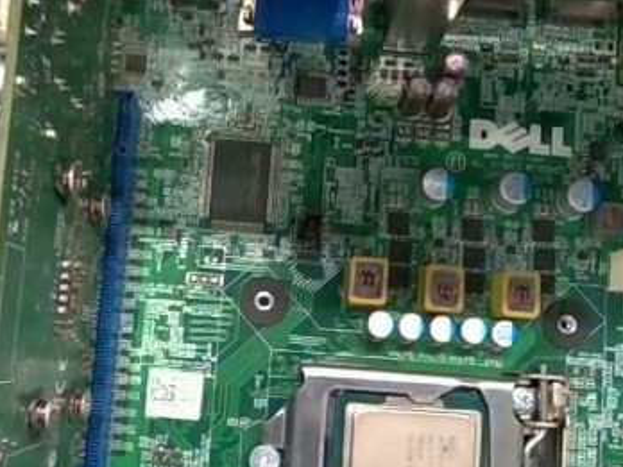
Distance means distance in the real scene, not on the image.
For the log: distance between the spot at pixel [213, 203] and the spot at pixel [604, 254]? 9.8cm.
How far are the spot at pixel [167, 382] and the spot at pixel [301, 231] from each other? 4.8cm.
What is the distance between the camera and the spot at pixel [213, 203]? 17.4cm.
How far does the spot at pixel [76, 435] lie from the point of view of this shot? 14.2cm.
